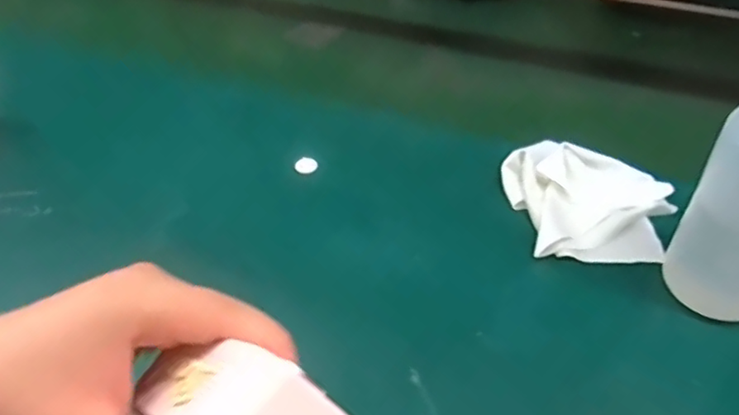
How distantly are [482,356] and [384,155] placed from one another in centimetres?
22.4

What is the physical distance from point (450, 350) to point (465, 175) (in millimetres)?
173

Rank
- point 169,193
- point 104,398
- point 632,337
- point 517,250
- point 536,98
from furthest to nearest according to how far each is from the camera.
point 536,98 → point 169,193 → point 517,250 → point 632,337 → point 104,398

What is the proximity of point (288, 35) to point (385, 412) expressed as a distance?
52.2cm

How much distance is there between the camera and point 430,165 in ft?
1.883

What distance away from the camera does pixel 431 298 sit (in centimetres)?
47.5

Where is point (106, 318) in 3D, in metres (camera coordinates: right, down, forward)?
(-0.108, 0.045, 0.256)

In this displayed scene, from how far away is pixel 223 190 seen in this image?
1.836 feet

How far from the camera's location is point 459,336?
0.453m

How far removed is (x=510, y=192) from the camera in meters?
0.539

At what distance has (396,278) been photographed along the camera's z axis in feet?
1.609

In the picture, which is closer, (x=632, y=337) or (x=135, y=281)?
(x=135, y=281)

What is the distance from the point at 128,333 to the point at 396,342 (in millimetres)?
242

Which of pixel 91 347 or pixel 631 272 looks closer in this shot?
pixel 91 347

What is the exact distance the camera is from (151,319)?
0.258 metres

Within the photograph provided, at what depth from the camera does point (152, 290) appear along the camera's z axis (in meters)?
0.263

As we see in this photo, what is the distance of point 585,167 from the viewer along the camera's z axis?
543 millimetres

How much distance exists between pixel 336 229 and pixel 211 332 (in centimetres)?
27.3

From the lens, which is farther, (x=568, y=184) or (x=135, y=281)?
(x=568, y=184)

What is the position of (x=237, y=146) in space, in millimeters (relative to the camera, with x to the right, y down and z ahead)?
(-127, -58, 601)

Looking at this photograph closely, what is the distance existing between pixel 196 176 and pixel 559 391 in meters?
0.362

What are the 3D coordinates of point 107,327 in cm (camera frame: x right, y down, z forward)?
(-10.7, 4.9, 25.5)

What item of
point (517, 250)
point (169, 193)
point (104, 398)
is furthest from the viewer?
point (169, 193)
